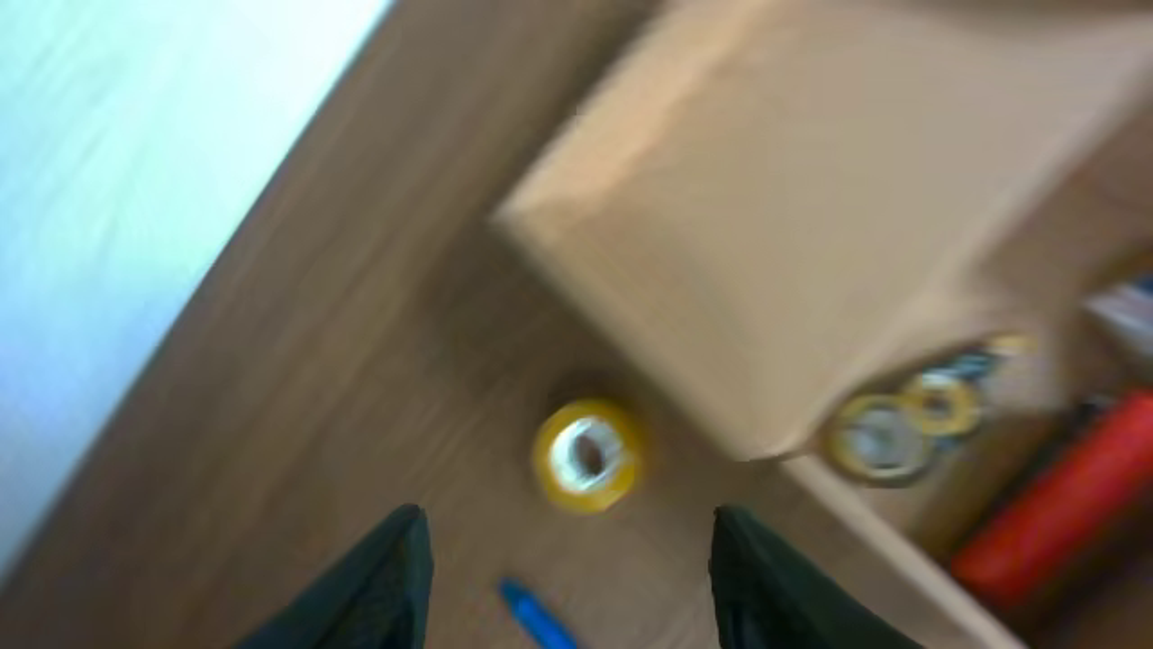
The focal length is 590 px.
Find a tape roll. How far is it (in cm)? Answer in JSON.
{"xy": [586, 449], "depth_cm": 31.5}
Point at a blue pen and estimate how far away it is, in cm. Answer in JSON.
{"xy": [530, 613], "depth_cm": 32.6}
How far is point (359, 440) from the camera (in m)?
0.375
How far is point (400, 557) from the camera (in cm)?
7.8
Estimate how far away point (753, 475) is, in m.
0.304
